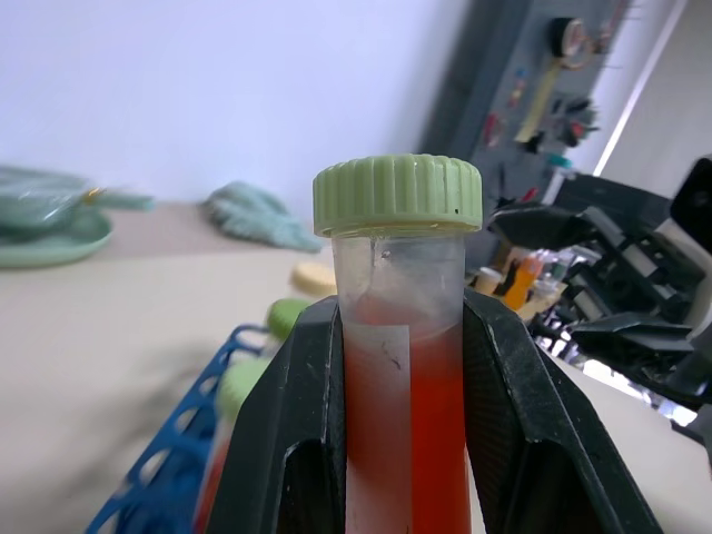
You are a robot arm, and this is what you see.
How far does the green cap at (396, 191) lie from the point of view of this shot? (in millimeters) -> 74
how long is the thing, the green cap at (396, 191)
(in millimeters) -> 32
